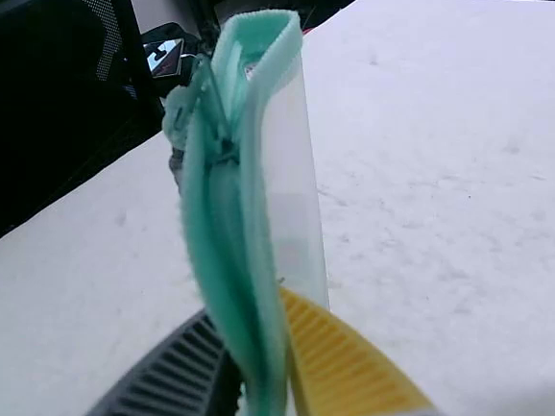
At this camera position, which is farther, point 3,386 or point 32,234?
point 32,234

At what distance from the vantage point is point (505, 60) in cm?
48.7

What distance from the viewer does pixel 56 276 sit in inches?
16.11

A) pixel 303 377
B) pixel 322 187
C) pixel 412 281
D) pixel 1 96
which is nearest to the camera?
pixel 303 377

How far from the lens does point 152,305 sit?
0.357m

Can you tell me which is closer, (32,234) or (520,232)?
(520,232)

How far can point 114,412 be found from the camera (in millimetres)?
83

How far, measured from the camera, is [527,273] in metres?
0.291

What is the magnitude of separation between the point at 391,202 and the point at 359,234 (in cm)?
4.5

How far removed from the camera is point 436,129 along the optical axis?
1.409 ft

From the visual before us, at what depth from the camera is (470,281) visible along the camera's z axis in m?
0.298

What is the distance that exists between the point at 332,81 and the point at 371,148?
0.156m

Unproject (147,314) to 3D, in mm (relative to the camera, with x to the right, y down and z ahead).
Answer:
(-104, 86, 351)

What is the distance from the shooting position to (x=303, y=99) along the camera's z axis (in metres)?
0.522

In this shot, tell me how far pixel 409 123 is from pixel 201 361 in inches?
15.83

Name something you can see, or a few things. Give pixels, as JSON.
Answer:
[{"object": "pouch", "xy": [258, 163]}]

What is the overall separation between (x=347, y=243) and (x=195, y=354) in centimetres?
26.6

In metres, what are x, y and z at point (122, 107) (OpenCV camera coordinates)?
(-0.259, -0.169, 0.736)
